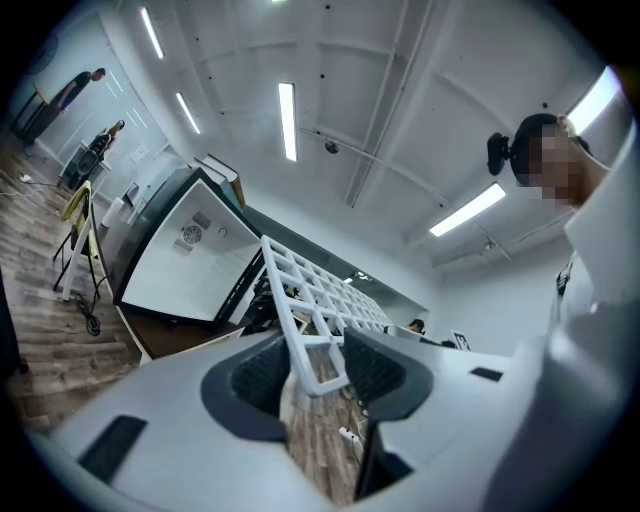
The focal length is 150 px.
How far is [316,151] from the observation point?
2652 millimetres

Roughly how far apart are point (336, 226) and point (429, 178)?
2013mm

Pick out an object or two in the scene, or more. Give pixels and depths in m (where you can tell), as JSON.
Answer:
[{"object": "fridge", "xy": [190, 261], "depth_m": 0.556}, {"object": "shelf", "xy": [299, 291]}]

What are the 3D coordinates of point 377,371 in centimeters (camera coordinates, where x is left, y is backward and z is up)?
(-3.0, -6.4, -6.0)

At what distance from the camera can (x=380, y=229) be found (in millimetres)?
3277

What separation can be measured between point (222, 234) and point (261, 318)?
186.7 cm

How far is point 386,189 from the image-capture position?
8.348 ft

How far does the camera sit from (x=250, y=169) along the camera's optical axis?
11.863ft

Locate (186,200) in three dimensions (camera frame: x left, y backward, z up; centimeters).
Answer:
(51.5, -45.5, 21.2)

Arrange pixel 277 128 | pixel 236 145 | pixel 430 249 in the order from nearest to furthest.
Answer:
pixel 277 128 → pixel 430 249 → pixel 236 145

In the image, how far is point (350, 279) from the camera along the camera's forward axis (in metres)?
4.844

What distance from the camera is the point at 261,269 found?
0.643 meters

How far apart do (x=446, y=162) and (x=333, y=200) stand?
2363mm

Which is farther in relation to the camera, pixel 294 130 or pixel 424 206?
pixel 424 206

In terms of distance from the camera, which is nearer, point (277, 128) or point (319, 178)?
point (277, 128)

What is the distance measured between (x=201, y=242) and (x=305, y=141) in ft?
9.677

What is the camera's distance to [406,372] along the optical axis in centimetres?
4.6

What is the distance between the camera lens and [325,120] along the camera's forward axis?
2.055m
